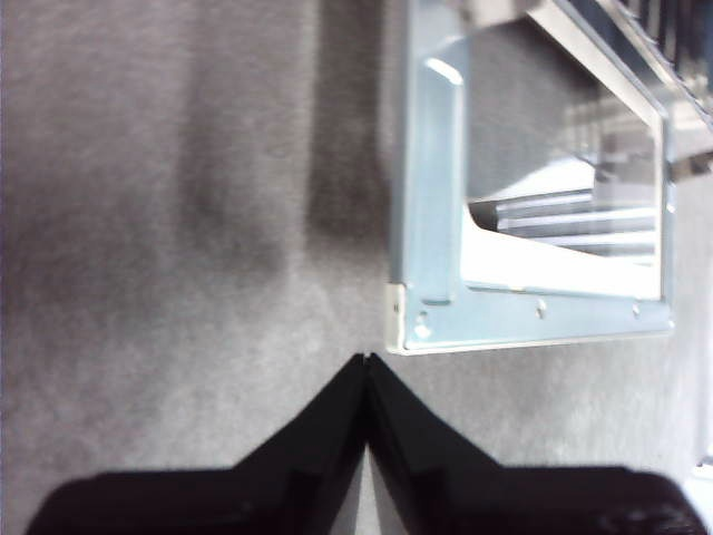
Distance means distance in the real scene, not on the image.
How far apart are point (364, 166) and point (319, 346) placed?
7.1cm

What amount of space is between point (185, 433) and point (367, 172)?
0.112 meters

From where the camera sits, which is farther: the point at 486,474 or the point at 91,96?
the point at 91,96

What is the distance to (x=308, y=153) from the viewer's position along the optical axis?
0.177m

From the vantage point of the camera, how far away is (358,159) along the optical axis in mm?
194

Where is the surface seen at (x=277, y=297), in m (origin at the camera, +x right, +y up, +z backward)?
(-0.029, -0.010, -0.169)

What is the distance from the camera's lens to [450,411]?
0.243 meters

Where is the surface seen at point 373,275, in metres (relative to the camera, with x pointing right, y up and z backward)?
(0.004, -0.003, -0.202)

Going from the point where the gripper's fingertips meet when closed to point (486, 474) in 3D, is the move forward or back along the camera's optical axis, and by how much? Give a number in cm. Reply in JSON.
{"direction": "back", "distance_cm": 6.7}

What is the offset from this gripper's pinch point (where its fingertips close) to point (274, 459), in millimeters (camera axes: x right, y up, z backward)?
(-15, -1, 42)

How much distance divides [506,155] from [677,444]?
473mm

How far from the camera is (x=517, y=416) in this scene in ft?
0.958

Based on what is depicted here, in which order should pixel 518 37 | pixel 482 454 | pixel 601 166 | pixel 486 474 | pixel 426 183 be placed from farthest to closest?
pixel 601 166
pixel 518 37
pixel 426 183
pixel 482 454
pixel 486 474

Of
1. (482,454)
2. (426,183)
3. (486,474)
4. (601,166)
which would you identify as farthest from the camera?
(601,166)

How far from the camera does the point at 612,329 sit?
256 millimetres

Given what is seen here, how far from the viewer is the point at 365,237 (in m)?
0.198

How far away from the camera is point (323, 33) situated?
0.180 m

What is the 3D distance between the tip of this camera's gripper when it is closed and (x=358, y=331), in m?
0.074

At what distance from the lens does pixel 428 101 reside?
15.5 cm

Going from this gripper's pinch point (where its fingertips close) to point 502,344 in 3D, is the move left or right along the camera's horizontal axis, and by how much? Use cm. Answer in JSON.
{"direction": "right", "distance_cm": 4.8}

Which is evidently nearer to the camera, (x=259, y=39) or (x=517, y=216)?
(x=259, y=39)

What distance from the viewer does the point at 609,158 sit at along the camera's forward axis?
0.373 meters

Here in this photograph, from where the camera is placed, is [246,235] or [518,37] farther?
[518,37]

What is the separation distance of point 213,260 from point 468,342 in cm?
8.5

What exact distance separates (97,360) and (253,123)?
0.083 m

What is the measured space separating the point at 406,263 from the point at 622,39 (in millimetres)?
207

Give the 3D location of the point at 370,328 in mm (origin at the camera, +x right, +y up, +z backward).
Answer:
(2, -24, -202)
